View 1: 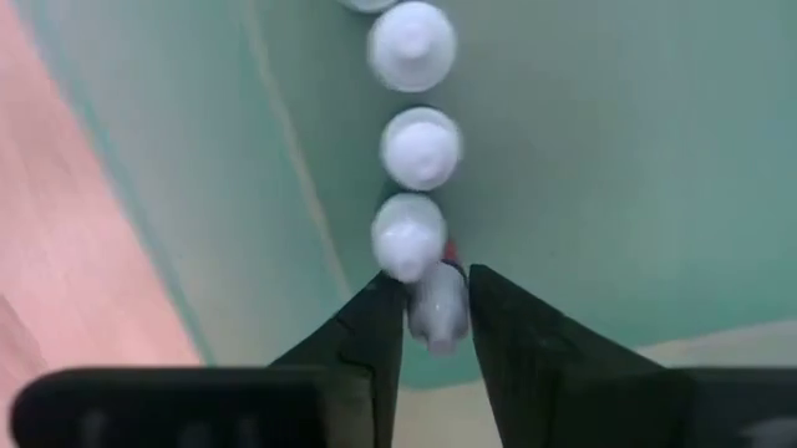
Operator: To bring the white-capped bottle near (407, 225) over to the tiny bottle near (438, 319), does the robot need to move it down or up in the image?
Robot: down
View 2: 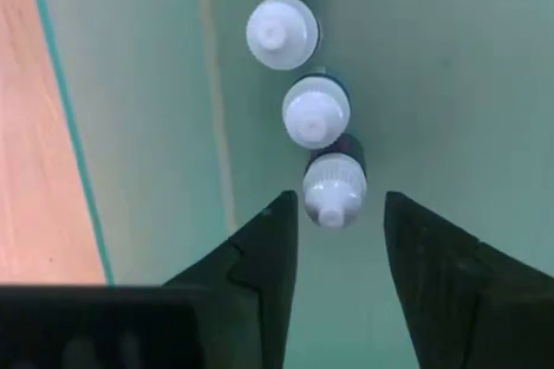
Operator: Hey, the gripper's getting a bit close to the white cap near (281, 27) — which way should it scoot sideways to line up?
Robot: left
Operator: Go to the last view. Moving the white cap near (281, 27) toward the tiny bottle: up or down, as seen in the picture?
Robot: down
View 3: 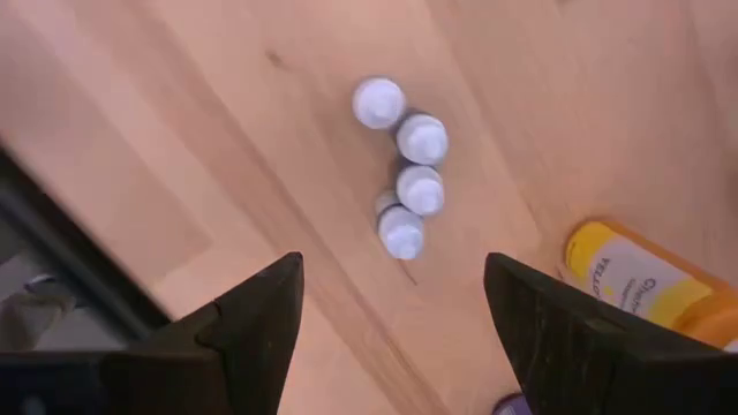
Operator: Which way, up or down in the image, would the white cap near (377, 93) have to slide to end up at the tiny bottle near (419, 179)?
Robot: down
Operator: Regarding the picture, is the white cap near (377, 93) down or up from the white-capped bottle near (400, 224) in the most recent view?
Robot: up
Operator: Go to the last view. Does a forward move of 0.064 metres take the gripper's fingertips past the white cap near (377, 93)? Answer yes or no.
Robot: yes
